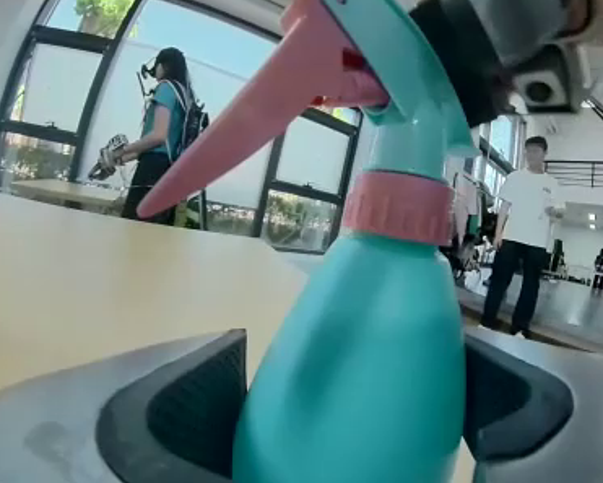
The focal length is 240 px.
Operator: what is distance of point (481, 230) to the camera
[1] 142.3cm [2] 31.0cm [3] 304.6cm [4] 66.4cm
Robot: 3
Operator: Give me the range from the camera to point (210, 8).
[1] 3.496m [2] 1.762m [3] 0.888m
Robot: 2
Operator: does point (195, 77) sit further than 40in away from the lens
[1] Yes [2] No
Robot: 1
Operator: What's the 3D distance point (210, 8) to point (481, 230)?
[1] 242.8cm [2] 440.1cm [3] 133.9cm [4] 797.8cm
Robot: 2
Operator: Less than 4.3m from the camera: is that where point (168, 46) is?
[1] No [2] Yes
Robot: 2
